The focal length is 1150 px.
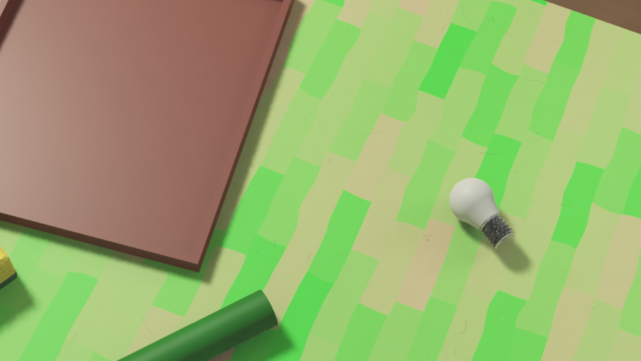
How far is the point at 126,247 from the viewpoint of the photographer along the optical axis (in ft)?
2.415

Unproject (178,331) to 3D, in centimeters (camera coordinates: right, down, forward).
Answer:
(-8.7, 9.2, 70.0)

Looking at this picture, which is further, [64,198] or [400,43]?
[400,43]

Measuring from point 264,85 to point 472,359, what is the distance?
240mm

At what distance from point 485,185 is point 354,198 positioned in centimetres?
8.7

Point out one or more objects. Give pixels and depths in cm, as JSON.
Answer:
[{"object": "bulb", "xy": [480, 210], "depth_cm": 73.9}]

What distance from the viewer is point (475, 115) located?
0.802m

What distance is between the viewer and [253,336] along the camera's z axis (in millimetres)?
706

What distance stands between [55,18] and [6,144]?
0.350 feet

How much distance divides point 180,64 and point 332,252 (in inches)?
7.02

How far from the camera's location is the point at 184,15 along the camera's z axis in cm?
83.1

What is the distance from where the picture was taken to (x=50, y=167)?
76.9cm

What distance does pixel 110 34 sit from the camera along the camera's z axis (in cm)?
82.1

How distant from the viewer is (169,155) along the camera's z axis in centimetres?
77.7

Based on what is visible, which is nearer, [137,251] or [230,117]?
[137,251]

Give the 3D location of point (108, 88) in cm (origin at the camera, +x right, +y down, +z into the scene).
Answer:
(-14.7, -6.4, 80.0)

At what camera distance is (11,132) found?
781mm
